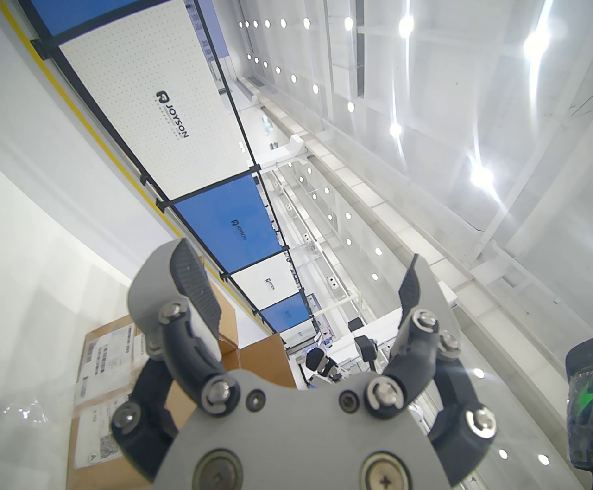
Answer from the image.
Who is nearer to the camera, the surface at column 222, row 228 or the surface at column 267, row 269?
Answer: The surface at column 222, row 228.
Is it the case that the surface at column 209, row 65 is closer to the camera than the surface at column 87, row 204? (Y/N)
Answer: N.
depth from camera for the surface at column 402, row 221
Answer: ~20.6 feet.
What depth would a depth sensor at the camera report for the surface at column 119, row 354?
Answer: ~1.1 feet.
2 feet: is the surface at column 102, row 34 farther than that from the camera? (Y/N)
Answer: Y.
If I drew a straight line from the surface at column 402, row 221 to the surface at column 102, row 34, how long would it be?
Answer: ~21.5 feet.
